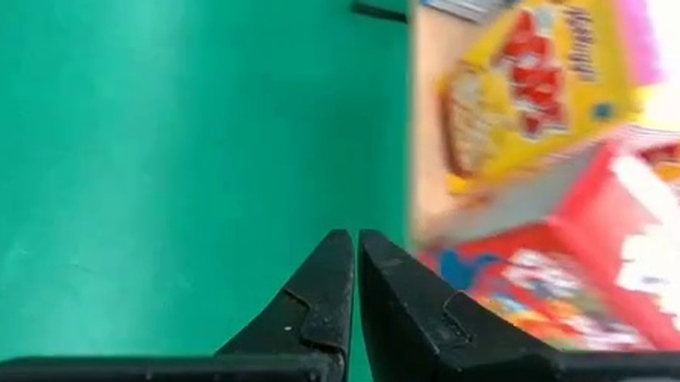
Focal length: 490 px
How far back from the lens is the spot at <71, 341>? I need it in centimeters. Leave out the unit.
32.8
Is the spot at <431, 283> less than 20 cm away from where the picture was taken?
Yes.
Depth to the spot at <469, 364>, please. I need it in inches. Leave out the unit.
2.2
